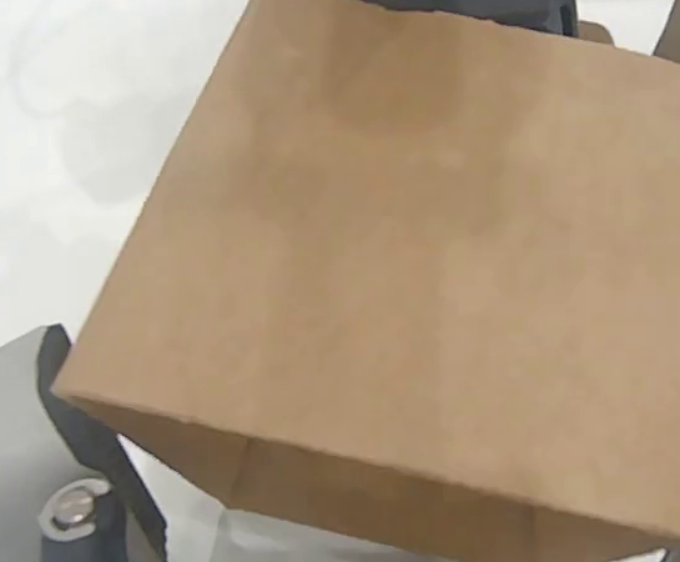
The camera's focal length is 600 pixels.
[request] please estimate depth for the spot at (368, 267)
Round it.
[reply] 9 cm.
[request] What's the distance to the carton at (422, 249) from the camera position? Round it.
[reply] 9 cm.
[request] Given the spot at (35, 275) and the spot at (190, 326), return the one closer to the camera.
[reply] The spot at (190, 326).
